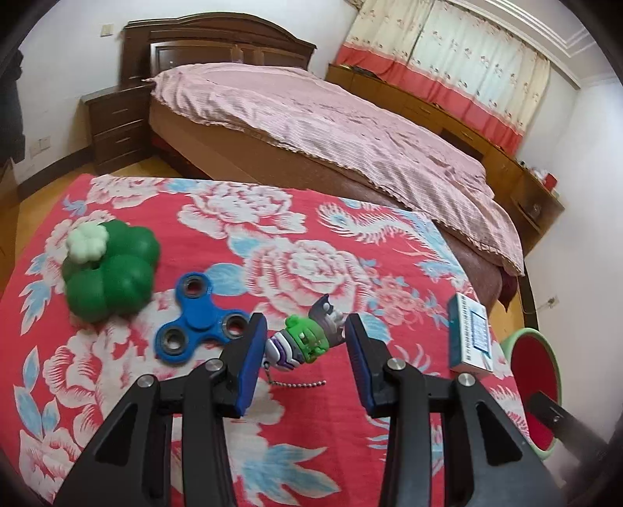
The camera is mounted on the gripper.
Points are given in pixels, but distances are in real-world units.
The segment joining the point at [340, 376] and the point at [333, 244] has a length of 13.6 cm.
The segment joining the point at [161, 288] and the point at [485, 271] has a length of 71.7 cm.
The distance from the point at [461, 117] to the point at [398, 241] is 305.5 cm.
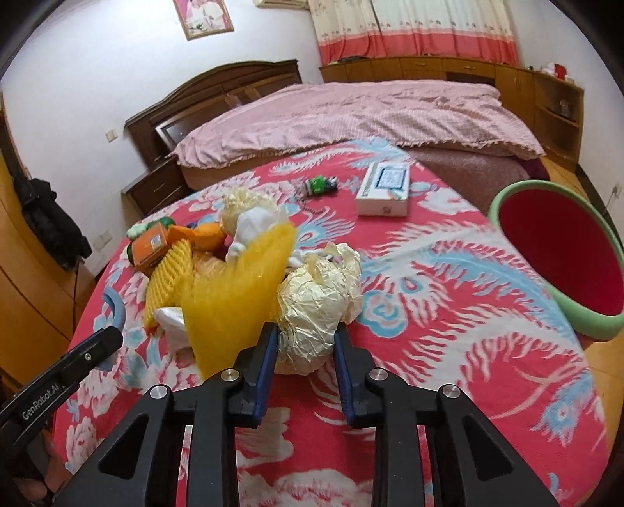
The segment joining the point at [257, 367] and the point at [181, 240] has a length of 17.3 cm.
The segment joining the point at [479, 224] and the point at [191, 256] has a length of 26.3 cm.
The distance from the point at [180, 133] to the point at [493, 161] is 200.1 cm.
